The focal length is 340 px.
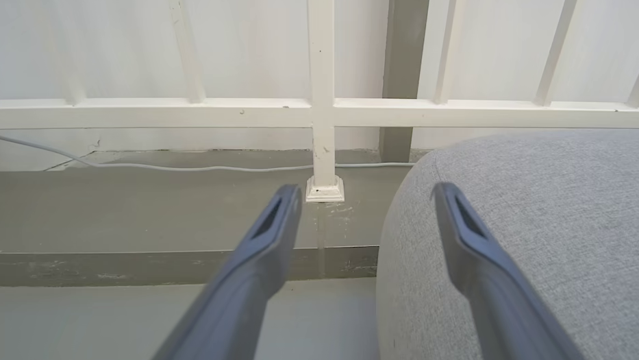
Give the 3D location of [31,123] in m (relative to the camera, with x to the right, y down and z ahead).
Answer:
(-0.469, -0.093, 0.576)

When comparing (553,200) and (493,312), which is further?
(553,200)

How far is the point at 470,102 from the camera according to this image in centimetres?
56.5

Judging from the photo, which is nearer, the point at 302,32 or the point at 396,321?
the point at 396,321

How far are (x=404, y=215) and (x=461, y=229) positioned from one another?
0.679 ft

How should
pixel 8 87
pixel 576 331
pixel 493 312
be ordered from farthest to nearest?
pixel 8 87
pixel 576 331
pixel 493 312

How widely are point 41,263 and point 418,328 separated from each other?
0.61 meters

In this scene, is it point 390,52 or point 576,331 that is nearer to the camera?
point 576,331

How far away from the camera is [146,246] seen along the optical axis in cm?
56.0

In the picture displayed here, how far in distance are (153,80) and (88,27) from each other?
15.9 cm

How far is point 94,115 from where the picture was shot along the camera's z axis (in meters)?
0.57

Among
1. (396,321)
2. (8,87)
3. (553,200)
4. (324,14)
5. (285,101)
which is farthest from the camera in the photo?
(8,87)

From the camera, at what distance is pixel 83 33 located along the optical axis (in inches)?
29.22

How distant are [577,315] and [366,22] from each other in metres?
0.72

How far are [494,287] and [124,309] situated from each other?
60.9 centimetres

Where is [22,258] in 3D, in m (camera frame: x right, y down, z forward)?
(-0.461, 0.121, 0.558)

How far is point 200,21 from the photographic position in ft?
2.37

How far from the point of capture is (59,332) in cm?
51.9

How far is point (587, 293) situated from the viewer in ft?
0.49

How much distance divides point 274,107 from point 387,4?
1.230ft

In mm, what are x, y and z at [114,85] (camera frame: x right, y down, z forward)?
(-470, -218, 805)

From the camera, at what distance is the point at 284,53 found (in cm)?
75.5

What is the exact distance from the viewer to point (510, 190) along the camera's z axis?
0.716 ft
